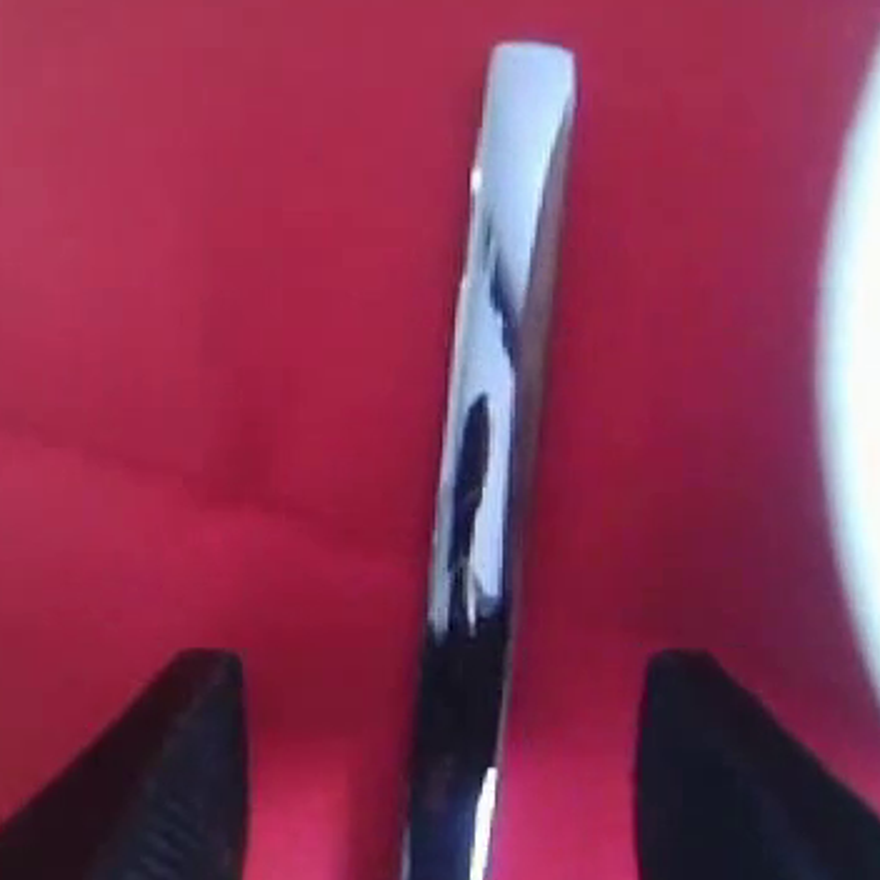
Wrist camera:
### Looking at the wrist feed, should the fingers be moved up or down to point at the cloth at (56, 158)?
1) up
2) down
1

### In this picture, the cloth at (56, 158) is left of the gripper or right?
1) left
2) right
1

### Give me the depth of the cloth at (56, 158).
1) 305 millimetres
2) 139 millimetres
2

